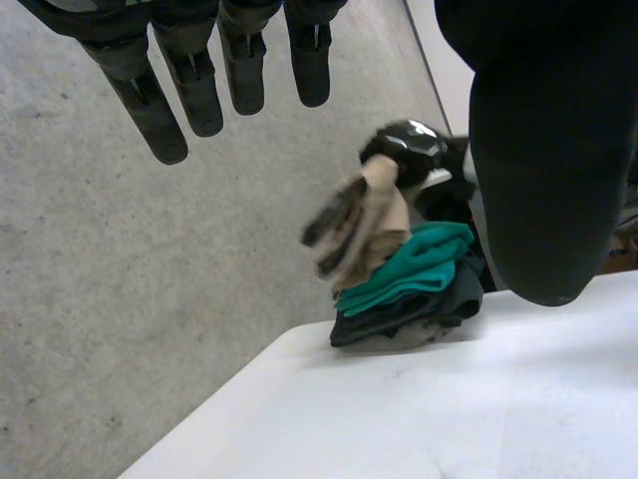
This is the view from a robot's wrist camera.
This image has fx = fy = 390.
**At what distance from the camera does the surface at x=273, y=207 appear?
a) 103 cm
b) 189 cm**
a

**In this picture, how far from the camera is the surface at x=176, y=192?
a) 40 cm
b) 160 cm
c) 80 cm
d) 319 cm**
c

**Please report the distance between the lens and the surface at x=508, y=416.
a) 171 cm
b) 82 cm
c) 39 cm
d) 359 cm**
c

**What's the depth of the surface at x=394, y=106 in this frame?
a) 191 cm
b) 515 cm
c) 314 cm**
a

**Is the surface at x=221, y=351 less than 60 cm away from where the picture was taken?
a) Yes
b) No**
b

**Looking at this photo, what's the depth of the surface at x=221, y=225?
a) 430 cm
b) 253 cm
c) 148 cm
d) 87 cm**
d

